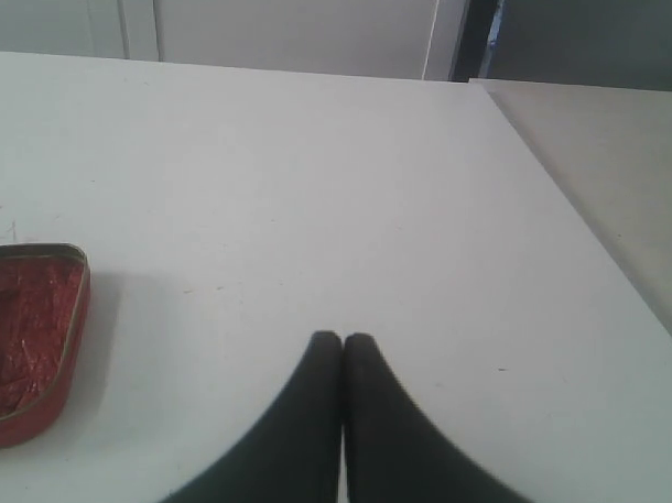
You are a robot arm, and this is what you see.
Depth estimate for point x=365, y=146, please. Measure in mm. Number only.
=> 535
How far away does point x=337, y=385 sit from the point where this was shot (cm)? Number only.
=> 9.4
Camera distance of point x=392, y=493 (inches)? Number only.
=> 2.5
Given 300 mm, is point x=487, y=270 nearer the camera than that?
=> no
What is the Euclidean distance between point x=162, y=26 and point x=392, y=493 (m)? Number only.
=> 1.105
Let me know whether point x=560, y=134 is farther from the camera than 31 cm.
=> yes
